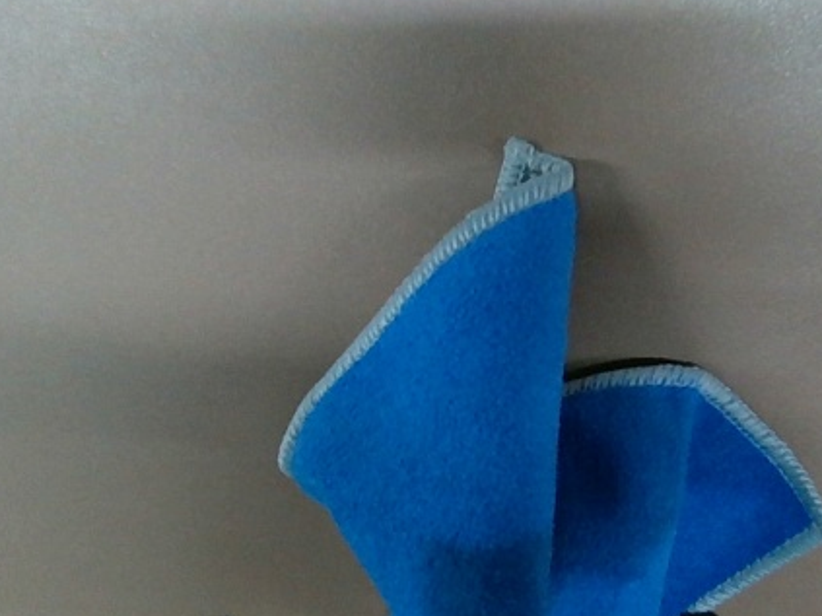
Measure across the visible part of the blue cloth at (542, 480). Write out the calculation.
Actual size ≈ 10.2 cm
Edges: (386, 601), (691, 367)
Apparent size = sqrt((691 - 386)^2 + (601 - 367)^2) = 384 px
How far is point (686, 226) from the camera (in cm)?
19.8
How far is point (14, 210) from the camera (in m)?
0.23
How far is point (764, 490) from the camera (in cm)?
21.8
